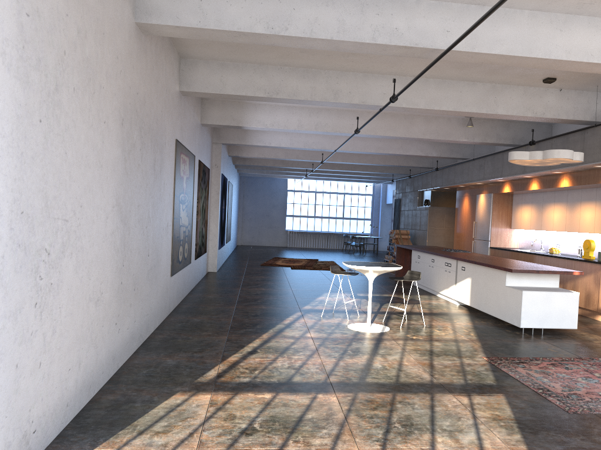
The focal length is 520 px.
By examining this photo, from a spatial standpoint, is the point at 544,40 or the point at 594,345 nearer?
the point at 544,40

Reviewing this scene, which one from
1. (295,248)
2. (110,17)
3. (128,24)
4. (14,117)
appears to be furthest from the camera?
(295,248)

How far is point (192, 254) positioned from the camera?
10.5m

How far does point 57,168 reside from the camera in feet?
11.1

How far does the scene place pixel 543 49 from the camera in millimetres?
5721

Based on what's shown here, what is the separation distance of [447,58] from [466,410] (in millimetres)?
3800

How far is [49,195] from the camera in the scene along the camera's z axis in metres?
3.28

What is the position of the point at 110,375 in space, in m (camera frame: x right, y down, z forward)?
(-1.99, 1.31, 4.88)

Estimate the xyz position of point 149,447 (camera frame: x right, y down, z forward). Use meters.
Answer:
(-1.16, 1.42, 3.49)

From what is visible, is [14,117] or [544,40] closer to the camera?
[14,117]

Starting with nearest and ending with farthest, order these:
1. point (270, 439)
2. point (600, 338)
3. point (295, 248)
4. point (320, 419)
point (270, 439) < point (320, 419) < point (600, 338) < point (295, 248)

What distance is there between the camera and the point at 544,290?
7825mm

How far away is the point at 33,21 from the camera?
9.72ft

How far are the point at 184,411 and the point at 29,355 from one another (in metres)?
1.40

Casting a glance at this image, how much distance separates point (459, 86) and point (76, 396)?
7.23 metres

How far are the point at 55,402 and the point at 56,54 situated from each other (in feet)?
7.56

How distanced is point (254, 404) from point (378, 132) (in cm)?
815

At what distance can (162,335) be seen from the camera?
261 inches

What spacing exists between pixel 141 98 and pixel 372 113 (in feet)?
21.8

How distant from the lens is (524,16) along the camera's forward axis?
568 centimetres

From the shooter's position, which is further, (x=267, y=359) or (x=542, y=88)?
(x=542, y=88)

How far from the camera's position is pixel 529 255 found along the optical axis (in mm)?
11595

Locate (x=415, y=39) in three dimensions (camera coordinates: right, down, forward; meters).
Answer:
(0.99, -2.10, 5.55)
